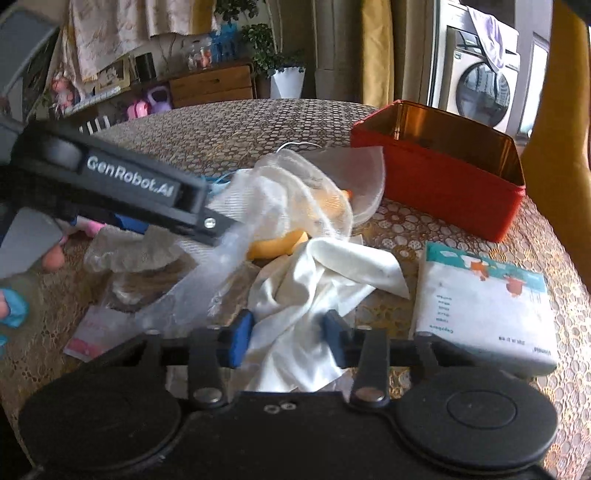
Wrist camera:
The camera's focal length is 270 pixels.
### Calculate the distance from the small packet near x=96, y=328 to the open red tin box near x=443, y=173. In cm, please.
31.8cm

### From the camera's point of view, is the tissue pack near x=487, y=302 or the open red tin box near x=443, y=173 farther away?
Probably the open red tin box.

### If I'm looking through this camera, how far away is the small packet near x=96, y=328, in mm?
Looks like 173mm.

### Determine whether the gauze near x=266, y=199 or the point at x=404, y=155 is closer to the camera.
Looks like the gauze near x=266, y=199.

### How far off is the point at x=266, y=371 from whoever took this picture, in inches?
Roughly 5.0in.

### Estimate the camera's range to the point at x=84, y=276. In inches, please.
That's 8.9in.

